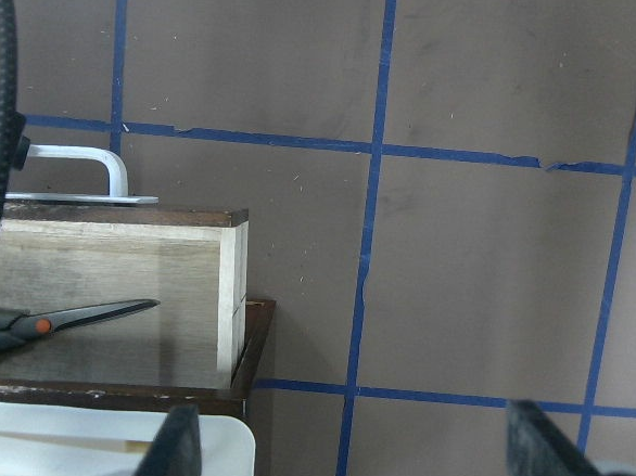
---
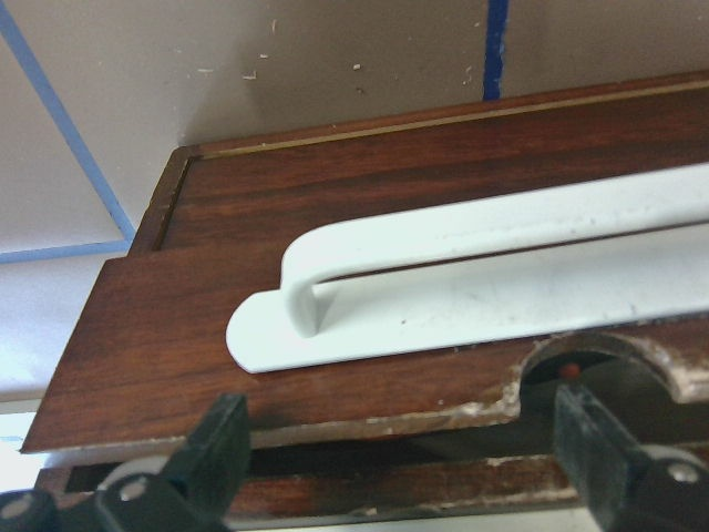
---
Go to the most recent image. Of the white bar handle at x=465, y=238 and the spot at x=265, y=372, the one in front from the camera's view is the white bar handle at x=465, y=238.
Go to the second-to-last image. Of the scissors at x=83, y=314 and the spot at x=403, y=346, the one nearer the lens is the scissors at x=83, y=314.
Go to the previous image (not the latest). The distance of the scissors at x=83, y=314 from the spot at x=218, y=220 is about 0.13 m.
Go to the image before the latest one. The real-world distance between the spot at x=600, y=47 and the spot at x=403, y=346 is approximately 0.33 m.
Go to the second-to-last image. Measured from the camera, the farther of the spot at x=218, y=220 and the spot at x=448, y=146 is the spot at x=448, y=146.
